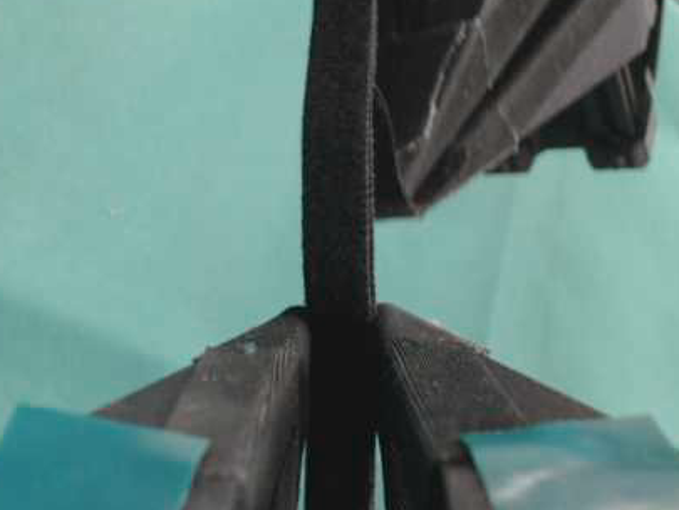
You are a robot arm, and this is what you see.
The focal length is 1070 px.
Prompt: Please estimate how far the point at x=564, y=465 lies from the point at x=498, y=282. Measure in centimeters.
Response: about 41 cm

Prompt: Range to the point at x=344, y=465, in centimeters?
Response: about 15 cm

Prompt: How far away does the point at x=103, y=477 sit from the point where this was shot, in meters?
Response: about 0.08 m

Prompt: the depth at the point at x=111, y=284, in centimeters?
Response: about 39 cm

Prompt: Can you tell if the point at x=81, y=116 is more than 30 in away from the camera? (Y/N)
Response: N

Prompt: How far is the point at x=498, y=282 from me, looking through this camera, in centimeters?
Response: about 48 cm

